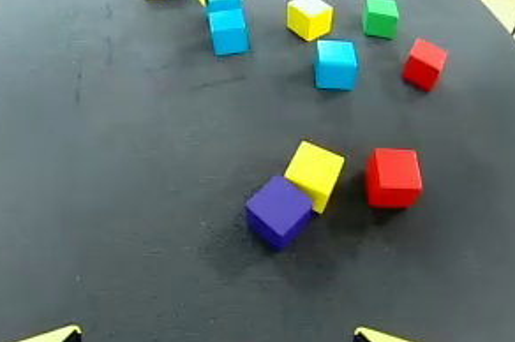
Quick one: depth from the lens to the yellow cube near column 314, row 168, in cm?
Around 23 centimetres.
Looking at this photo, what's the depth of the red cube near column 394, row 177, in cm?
It's roughly 22 centimetres from the lens.
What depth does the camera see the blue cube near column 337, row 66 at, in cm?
That's 27 centimetres.
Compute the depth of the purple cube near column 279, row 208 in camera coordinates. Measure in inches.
Approximately 9 inches.
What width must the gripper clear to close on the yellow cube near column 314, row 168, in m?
0.03 metres, roughly.
